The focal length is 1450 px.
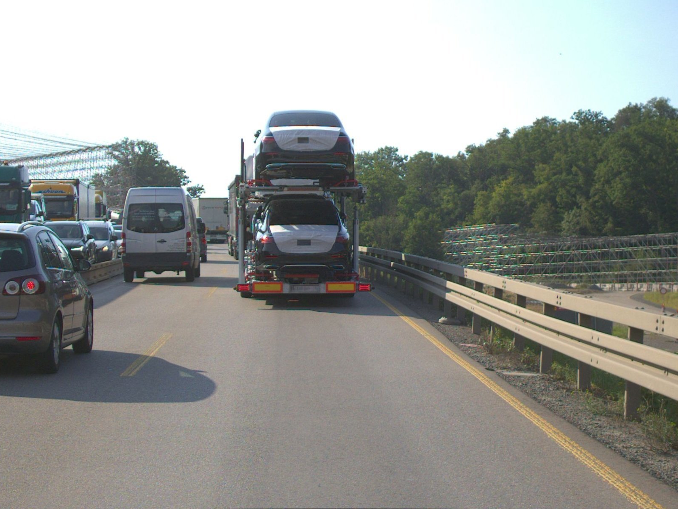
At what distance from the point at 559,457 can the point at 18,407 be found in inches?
195

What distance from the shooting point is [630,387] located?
1365cm

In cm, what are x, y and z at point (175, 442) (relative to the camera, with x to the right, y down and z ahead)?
(-119, 136, 1054)

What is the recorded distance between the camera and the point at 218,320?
78.3 feet

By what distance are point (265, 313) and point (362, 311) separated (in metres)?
2.05

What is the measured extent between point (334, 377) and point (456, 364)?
6.44 feet

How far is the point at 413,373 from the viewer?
15519 mm

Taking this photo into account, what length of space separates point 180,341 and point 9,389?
571 cm

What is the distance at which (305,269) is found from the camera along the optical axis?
27.0 metres

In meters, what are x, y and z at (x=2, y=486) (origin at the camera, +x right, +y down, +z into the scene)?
(-1.99, 1.36, 8.57)

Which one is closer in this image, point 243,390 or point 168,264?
point 243,390

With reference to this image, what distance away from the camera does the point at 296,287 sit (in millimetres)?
26915

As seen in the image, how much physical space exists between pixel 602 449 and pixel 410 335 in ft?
33.6

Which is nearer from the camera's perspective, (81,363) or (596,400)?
(596,400)

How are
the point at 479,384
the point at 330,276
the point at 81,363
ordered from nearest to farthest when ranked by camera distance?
the point at 479,384 < the point at 81,363 < the point at 330,276

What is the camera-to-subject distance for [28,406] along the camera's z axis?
40.9 ft

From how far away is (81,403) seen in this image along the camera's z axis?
12.7 metres

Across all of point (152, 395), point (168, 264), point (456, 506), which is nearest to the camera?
point (456, 506)

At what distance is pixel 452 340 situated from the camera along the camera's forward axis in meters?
20.1

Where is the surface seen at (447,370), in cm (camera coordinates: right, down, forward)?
(120, 127, 1606)

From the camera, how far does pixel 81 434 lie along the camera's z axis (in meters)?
10.8

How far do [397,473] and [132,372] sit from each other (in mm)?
6721

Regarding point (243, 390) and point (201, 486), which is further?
point (243, 390)
